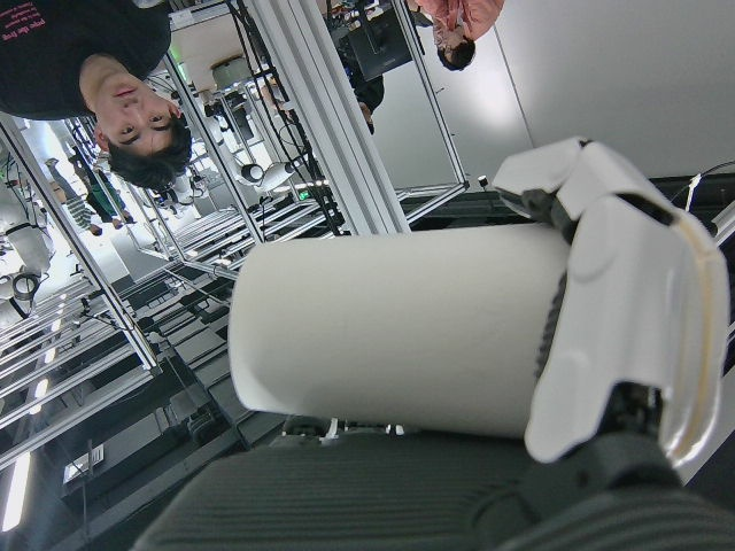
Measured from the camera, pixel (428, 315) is 120 millimeters away.
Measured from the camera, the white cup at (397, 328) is 122 millimeters away.
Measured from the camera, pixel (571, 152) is 117 millimeters away.
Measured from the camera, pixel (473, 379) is 116 millimeters away.
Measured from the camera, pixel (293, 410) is 140 millimeters away.
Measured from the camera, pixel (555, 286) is 111 millimeters away.
